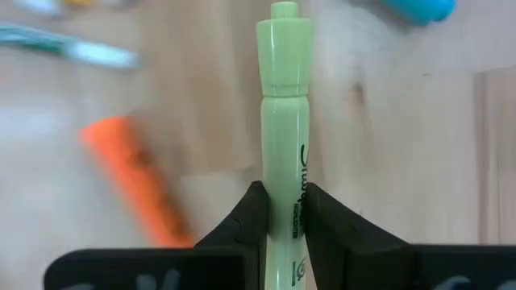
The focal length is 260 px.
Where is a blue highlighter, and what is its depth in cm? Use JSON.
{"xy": [427, 12], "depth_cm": 10.7}
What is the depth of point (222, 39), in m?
0.13
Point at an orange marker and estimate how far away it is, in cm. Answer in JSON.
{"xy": [110, 138], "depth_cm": 13.0}
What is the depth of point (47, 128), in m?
0.15
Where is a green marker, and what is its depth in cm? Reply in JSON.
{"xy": [285, 32], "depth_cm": 7.6}
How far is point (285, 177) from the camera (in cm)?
8.8
